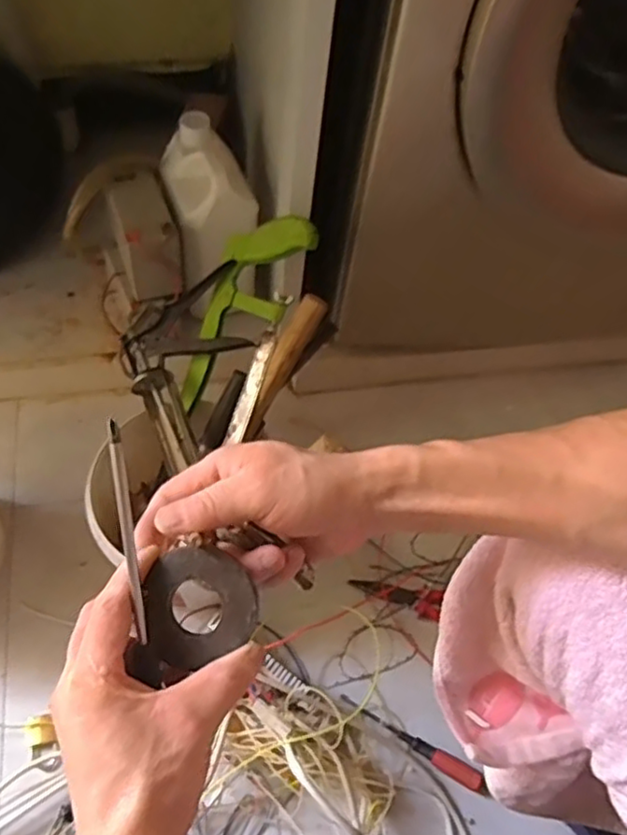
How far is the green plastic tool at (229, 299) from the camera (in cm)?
78.2
